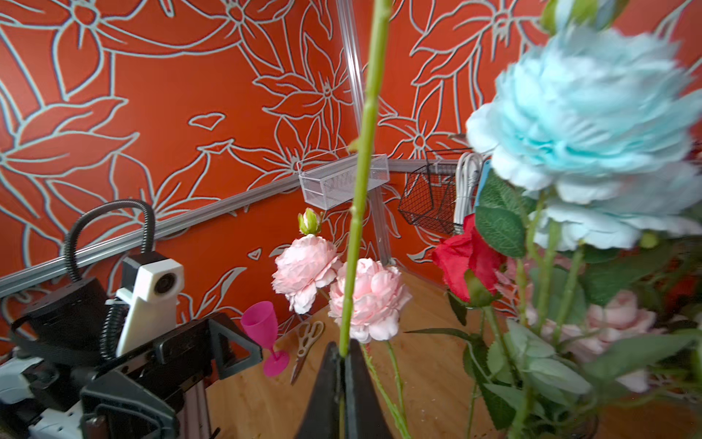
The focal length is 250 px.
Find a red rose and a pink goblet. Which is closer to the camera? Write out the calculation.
Red rose: at (464, 253), depth ≈ 19.8 cm
Pink goblet: at (259, 322), depth ≈ 65.6 cm
Compare the depths: 19.8 < 65.6
Closer: red rose
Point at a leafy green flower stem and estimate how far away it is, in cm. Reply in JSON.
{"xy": [554, 226], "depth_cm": 13.8}
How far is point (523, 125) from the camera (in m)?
0.11
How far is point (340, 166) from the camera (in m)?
0.78
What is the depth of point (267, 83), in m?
0.68
